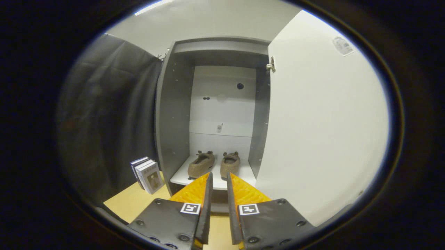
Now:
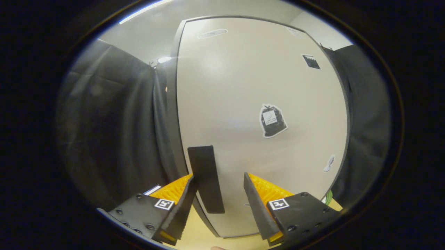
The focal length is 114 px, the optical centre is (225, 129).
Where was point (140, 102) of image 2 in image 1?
[145, 87]
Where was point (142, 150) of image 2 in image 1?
[140, 128]
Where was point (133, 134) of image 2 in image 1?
[135, 114]
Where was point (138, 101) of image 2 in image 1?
[144, 86]
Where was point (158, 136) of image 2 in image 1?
[156, 118]
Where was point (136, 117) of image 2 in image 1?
[140, 100]
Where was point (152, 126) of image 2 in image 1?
[152, 109]
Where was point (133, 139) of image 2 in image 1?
[134, 118]
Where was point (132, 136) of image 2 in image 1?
[133, 116]
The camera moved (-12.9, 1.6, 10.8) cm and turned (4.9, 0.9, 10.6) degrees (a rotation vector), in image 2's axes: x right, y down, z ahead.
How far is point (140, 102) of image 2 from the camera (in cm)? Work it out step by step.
Match in image 1: (145, 87)
Lens distortion: too large to triangulate
Estimated depth ≈ 70.8 cm
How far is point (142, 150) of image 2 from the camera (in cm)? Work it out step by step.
Match in image 1: (140, 128)
Lens distortion: too large to triangulate
Estimated depth ≈ 68.5 cm
